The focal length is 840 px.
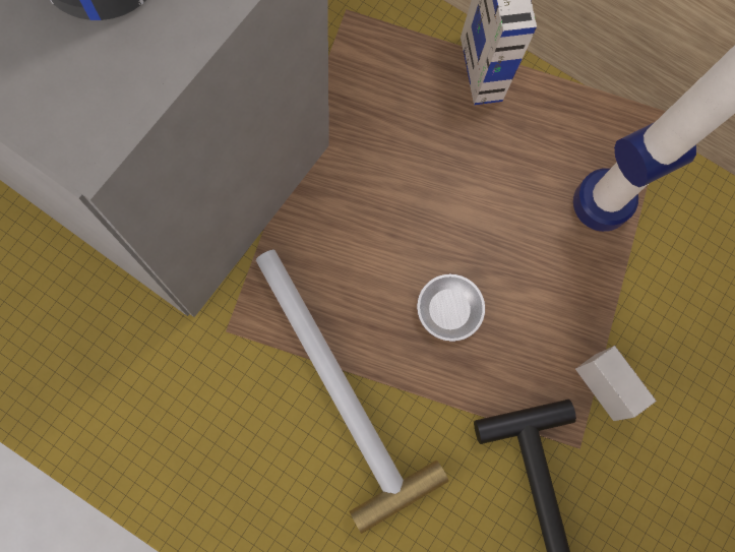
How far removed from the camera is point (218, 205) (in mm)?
784

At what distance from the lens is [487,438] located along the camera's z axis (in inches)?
36.20

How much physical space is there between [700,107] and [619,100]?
1.154ft

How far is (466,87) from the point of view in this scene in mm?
1039

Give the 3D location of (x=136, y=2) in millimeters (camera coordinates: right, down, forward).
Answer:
(-156, -185, 567)

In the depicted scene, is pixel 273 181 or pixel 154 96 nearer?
pixel 154 96

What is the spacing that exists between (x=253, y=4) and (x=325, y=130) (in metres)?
0.378

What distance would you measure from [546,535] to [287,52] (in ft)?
1.875

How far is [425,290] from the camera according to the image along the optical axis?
0.963m

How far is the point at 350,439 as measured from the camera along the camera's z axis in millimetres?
938

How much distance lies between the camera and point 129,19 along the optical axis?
57.6cm

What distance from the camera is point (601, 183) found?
94.7 cm

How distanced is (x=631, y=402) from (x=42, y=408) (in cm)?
64.3

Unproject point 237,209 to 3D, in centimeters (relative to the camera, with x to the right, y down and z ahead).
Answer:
(-13.2, -6.7, 84.6)

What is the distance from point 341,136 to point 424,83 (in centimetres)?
12.6

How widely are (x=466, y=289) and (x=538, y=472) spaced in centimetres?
21.9

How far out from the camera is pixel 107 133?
0.557 metres

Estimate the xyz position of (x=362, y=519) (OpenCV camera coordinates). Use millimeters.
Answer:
(-5, 259, 891)

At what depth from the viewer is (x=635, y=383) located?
893 millimetres
